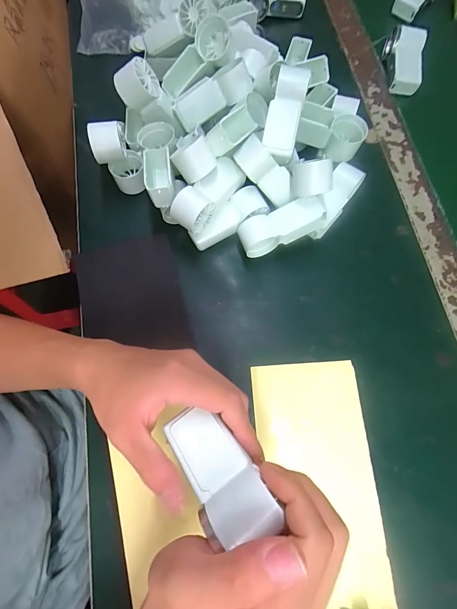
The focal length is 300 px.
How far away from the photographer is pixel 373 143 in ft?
1.324

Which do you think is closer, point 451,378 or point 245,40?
point 451,378

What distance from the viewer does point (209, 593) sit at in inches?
5.35

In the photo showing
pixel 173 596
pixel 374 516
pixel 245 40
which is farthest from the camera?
pixel 245 40

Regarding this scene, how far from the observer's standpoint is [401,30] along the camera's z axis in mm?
435

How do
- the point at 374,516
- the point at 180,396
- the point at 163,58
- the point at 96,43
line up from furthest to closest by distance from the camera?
the point at 96,43 > the point at 163,58 > the point at 374,516 > the point at 180,396

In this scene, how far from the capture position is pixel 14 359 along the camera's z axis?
0.257 m

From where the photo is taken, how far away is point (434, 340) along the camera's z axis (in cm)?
32.9

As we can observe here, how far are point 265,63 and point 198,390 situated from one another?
39.1cm

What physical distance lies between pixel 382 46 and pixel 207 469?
61.6 centimetres

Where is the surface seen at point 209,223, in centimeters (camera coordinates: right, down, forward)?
(-2.2, -9.1, 33.8)

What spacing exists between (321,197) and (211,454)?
262 millimetres

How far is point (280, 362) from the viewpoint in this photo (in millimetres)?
321

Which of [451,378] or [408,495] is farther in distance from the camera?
[451,378]

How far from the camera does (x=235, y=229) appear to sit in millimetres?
346

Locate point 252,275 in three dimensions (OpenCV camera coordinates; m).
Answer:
(0.028, -0.033, 0.352)

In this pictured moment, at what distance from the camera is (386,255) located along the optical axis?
36.1 centimetres

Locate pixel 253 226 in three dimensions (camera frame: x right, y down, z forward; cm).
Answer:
(2.8, -8.6, 33.2)

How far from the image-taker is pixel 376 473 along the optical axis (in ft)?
0.961

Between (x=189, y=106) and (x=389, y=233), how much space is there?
28.0 cm

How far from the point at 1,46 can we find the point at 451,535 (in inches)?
25.30

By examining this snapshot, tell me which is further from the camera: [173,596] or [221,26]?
[221,26]

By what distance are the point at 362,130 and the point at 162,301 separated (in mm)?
296
